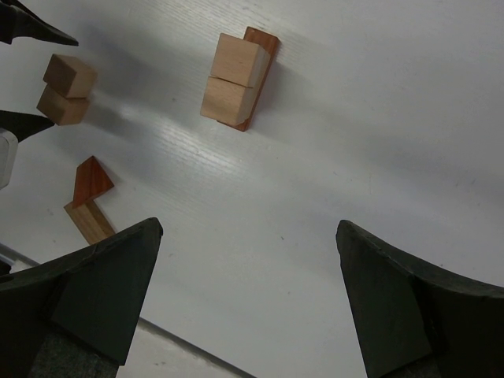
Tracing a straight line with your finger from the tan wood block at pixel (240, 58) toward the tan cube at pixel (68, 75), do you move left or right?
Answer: Left
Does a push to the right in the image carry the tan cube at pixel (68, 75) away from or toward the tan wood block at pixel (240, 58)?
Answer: Toward
